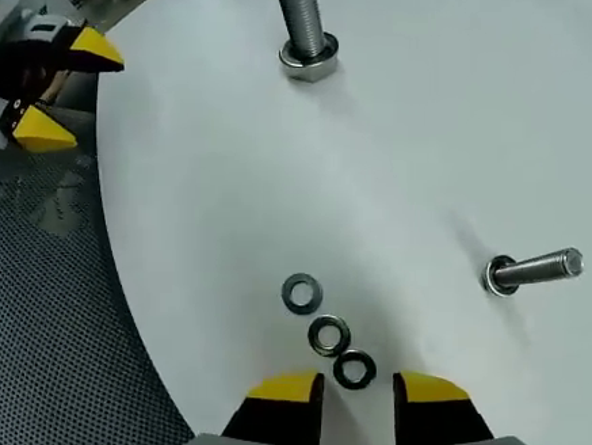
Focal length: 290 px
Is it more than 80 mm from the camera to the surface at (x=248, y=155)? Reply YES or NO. YES.
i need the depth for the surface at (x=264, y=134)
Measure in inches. Its depth is about 6.5 in.
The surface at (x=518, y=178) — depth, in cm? Its depth is about 12.1 cm.
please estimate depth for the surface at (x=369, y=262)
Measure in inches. Its depth is about 5.1 in.
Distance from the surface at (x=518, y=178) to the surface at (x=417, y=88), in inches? My estimate is 3.1 in.
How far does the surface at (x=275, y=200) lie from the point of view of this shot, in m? The camera is 0.151 m from the surface at (x=275, y=200).
